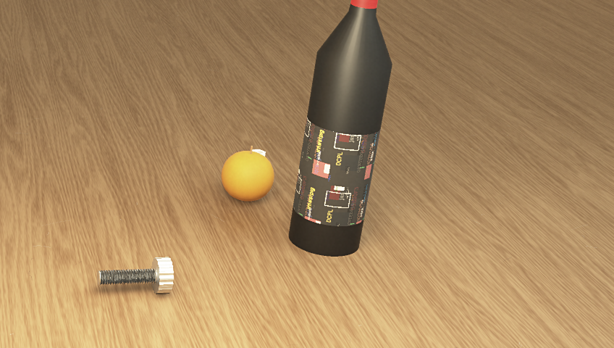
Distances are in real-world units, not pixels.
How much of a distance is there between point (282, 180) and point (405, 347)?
439 mm

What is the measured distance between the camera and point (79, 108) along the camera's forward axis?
1.633m

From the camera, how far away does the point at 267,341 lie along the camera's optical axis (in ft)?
3.513

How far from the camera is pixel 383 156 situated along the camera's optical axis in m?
1.636

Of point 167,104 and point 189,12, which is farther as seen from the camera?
point 189,12

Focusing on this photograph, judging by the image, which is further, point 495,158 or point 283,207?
point 495,158

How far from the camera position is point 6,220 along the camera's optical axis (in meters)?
1.237

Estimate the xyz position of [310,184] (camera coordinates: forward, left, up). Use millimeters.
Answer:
(1254, -5, -12)

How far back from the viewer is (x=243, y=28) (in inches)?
88.51

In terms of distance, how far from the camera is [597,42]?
2651mm

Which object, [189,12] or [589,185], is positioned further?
[189,12]

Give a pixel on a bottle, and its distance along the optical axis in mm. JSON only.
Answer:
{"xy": [341, 135], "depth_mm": 1221}

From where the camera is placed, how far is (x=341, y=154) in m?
1.229

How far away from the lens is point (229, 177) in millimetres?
1365

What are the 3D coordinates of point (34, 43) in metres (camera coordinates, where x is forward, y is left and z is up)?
(1.917, 0.488, 0.233)

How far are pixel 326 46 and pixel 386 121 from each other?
598mm

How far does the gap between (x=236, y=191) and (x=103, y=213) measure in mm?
174

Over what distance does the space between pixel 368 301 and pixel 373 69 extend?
25.7 cm
